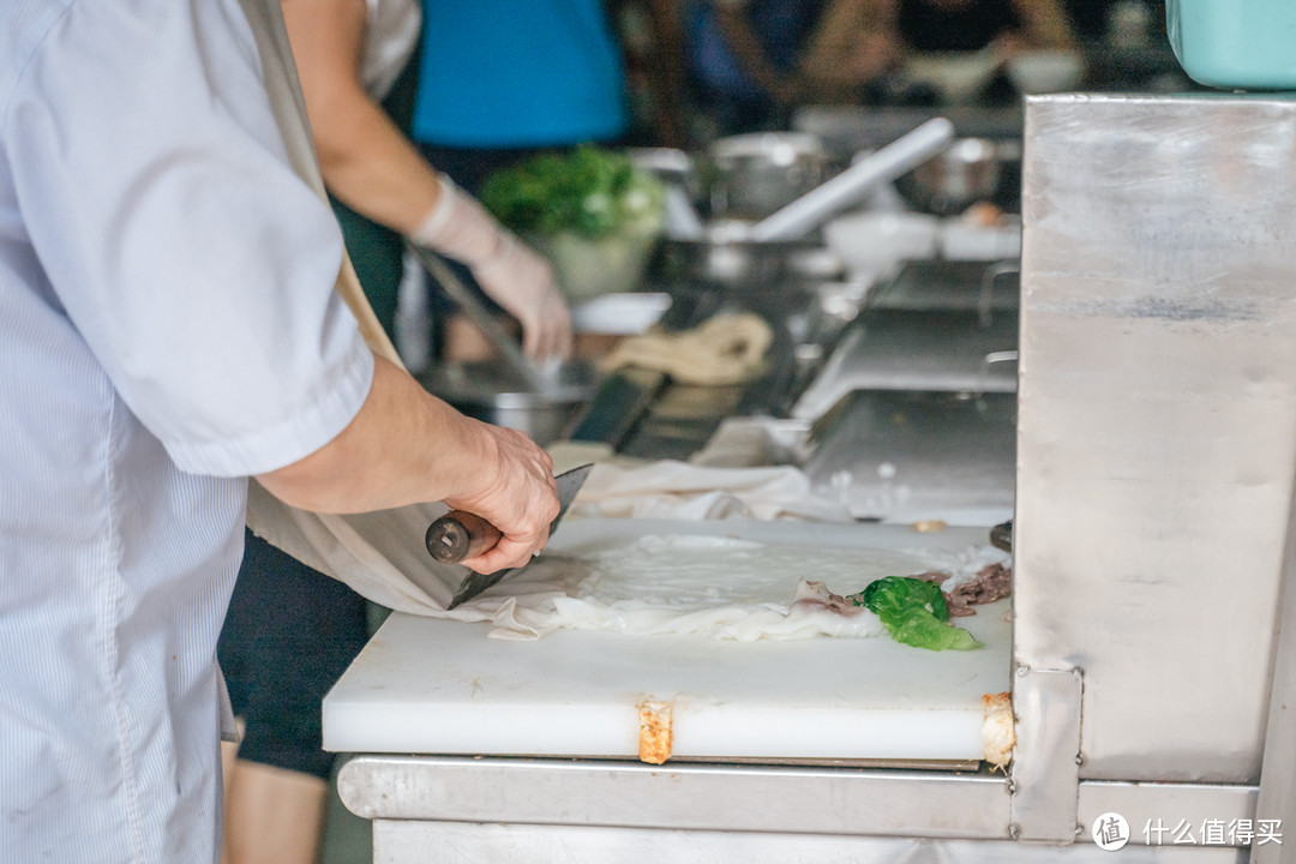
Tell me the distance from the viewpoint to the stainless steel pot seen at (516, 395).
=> 283 centimeters
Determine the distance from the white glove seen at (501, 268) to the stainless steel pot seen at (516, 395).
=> 43 centimeters
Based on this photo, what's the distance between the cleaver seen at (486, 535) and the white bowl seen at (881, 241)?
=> 204 centimeters
